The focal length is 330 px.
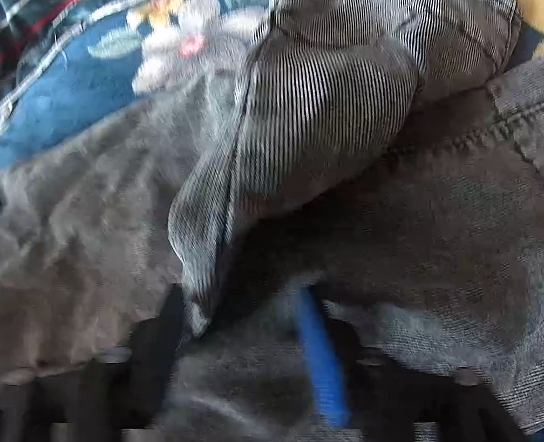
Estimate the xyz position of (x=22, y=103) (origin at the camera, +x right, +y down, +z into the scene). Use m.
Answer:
(-0.280, -0.132, 0.281)

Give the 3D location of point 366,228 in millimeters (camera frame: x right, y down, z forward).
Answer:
(40, 3, 136)

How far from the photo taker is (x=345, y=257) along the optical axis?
13.4cm

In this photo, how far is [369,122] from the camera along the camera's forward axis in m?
0.113

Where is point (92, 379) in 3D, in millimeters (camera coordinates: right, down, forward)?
(-41, 38, 63)

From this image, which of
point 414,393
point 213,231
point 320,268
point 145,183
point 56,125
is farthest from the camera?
point 56,125

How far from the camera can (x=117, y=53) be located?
9.51 inches

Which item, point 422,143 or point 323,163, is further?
point 422,143

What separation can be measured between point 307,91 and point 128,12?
0.243 meters

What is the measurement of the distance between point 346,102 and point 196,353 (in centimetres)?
12.1

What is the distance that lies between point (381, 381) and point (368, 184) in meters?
0.090

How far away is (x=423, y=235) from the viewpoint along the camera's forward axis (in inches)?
5.04

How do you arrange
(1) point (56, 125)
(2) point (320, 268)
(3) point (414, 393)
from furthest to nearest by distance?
(1) point (56, 125)
(2) point (320, 268)
(3) point (414, 393)

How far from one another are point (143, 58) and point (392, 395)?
26.9cm

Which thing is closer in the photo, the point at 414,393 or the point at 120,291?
the point at 414,393

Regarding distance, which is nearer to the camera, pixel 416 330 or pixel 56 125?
pixel 416 330

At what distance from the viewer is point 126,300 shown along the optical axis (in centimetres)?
14.7

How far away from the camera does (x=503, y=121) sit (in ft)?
0.435

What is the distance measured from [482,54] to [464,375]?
146 mm

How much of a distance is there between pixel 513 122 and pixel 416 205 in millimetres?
75

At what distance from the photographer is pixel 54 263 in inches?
6.47

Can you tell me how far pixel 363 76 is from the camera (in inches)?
4.23

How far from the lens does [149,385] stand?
0.067 meters
